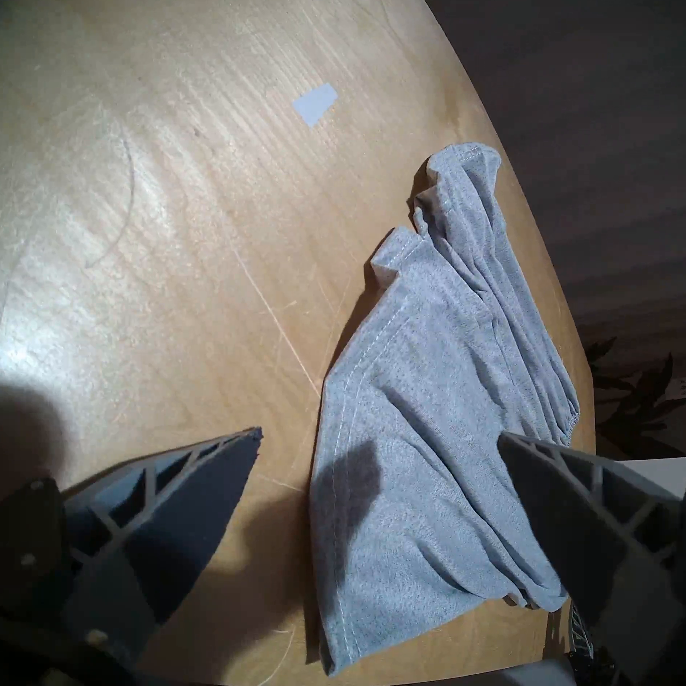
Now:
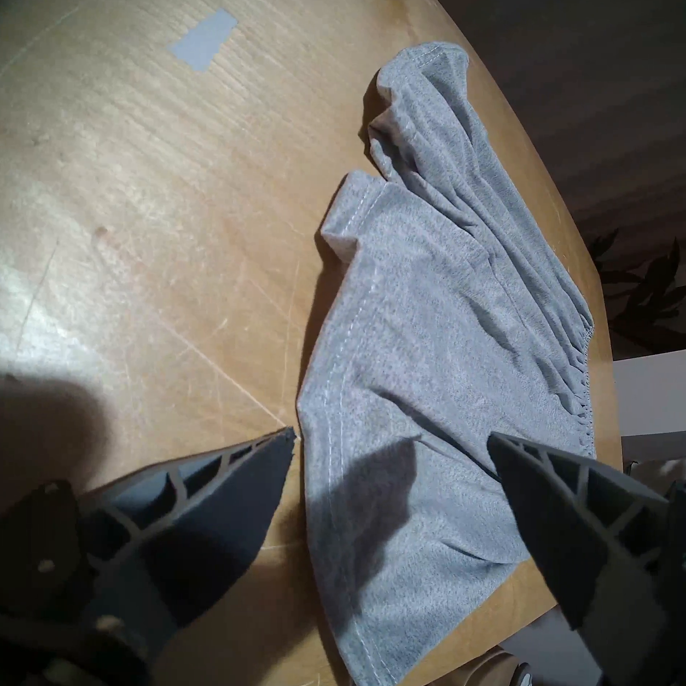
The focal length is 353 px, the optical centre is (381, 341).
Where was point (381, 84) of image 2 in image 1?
[430, 167]
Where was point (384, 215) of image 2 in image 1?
[415, 264]
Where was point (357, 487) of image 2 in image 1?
[359, 465]
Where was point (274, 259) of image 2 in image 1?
[334, 271]
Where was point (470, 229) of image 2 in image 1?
[480, 293]
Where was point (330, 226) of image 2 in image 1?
[378, 258]
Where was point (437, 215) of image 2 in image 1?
[455, 275]
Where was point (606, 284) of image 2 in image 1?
[598, 388]
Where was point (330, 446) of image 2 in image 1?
[341, 422]
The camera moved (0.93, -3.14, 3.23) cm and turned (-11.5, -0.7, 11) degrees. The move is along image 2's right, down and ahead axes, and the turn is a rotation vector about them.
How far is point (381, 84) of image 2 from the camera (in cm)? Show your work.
Match in image 1: (430, 167)
Lens distortion: too large to triangulate
Estimated depth: about 18.3 cm
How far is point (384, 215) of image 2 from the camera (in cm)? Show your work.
Match in image 1: (415, 264)
Lens distortion: small
With the camera's turn undone = (415, 264) rotated by (11.5, 0.7, -11) degrees = (398, 180)
Shift in y = 180 - 215 = -35 px
Pixels from centre = 180 - 341 = -161 px
Depth = (focal length * move down - pixels from centre * move ahead) / shift = (353 * (-3.14) - (-161) * 3.23) / (-35) = (-1108.42 - (-520.03)) / (-35) = -588.39 / (-35) = 16.8 cm
